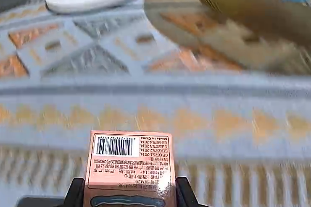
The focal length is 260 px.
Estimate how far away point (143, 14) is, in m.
0.26
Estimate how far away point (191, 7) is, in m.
0.26
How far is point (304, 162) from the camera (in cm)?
13.2
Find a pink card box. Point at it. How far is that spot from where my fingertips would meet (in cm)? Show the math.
Where the fingertips would meet: at (129, 189), depth ≈ 12.9 cm
Pink card box: at (129, 191), depth ≈ 10.5 cm
Forward = object depth - fingertip depth = 10.5 - 12.9 = -2.4 cm
Right of the fingertips ≈ 0.0 cm
Down from the fingertips ≈ -0.6 cm
Straight-line distance = sqrt(forward^2 + right^2 + down^2) = sqrt((-2.4)^2 + 0.0^2 + (-0.6)^2) = 2.5 cm
